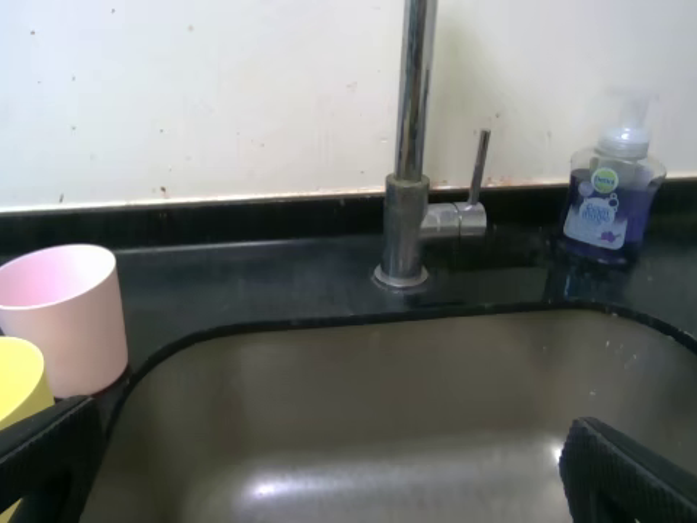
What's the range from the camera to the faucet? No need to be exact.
Around 39 cm.

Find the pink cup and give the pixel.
x=60, y=320

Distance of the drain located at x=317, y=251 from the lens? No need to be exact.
No drain in view, so I can't say.

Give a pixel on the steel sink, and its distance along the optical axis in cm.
x=450, y=423, 46 cm

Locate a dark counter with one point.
x=234, y=276

